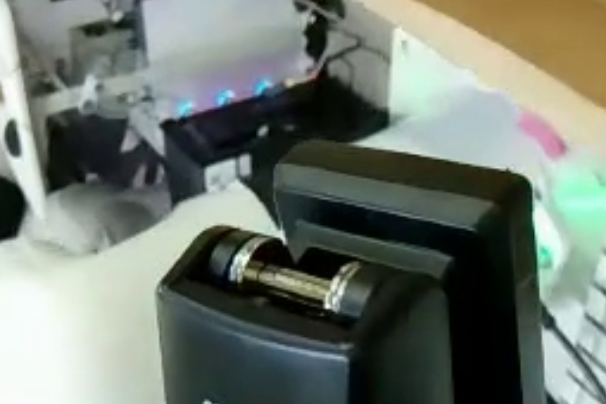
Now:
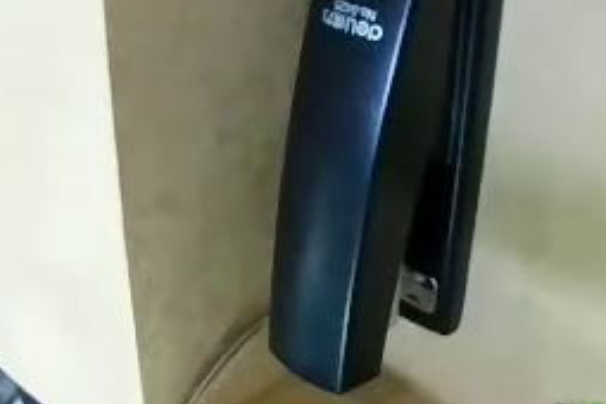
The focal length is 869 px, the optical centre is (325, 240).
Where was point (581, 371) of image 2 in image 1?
out of view
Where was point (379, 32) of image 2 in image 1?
out of view
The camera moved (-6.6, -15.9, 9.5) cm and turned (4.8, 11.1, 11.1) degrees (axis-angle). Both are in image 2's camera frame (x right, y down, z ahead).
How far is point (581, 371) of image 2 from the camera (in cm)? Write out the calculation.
Same point in image 1: out of view, so can't triangulate
Depth by eye ~ 23.1 cm
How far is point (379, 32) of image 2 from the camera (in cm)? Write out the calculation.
Same point in image 1: out of view, so can't triangulate
Depth by eye ~ 18.4 cm
